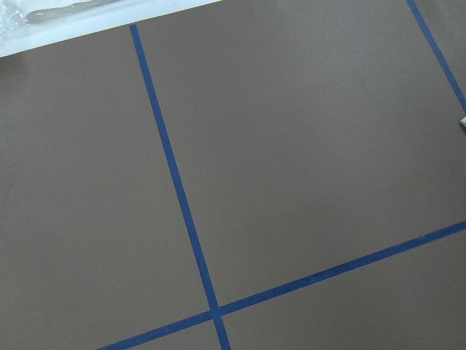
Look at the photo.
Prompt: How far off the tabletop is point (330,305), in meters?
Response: Its height is 0.000 meters.

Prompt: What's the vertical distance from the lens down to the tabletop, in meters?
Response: It's 0.418 meters up.

